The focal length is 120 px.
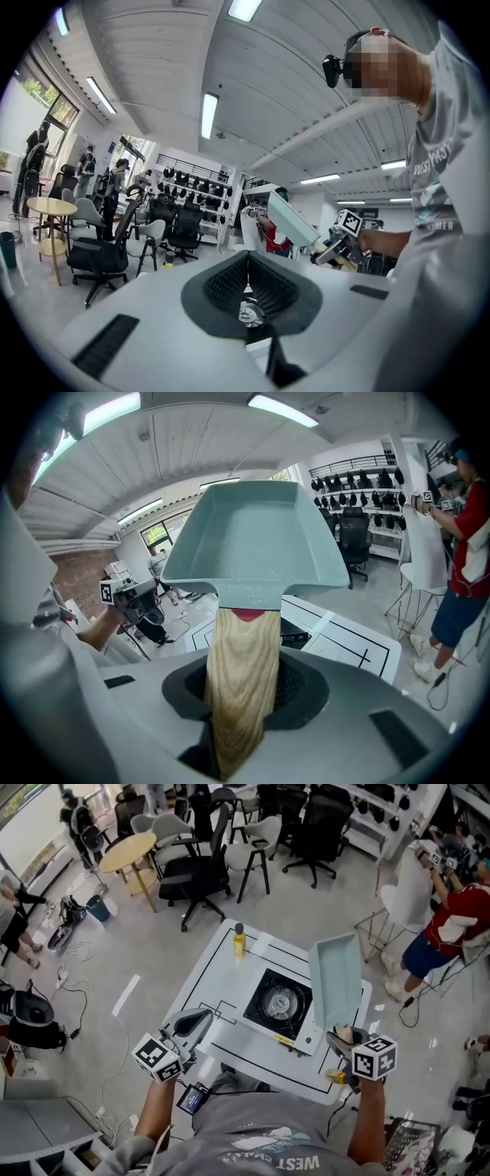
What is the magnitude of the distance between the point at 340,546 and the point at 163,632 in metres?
3.548

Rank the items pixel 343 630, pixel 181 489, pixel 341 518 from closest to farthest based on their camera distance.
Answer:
pixel 343 630 < pixel 341 518 < pixel 181 489

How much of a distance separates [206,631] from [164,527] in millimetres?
4804

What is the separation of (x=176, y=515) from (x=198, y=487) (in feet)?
4.592

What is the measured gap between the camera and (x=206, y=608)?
7.421 ft

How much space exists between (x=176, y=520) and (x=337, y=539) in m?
5.039

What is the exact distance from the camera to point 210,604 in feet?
7.651

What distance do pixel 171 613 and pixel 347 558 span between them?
12.086ft

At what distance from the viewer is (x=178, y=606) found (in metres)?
2.725

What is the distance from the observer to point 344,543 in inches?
62.05

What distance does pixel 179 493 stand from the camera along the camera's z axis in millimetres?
2653

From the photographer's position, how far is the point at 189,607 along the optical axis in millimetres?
2497

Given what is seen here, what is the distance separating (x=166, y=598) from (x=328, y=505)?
526.6cm

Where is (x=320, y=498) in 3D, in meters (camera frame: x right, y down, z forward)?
(1.706, -2.036, 1.977)

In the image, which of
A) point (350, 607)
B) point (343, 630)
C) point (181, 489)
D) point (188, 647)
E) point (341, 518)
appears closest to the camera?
point (343, 630)

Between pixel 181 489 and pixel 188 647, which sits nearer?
pixel 188 647

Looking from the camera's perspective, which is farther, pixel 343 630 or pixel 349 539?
pixel 349 539

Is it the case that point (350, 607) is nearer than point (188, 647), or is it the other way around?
point (188, 647)

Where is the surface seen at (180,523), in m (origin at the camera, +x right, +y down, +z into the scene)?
(-2.537, -2.499, 3.779)

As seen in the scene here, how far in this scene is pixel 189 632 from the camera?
0.613m

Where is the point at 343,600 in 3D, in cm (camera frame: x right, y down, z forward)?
(133.5, 17.2, 131.8)

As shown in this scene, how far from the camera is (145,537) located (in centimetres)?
331.2

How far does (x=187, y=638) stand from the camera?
575 mm
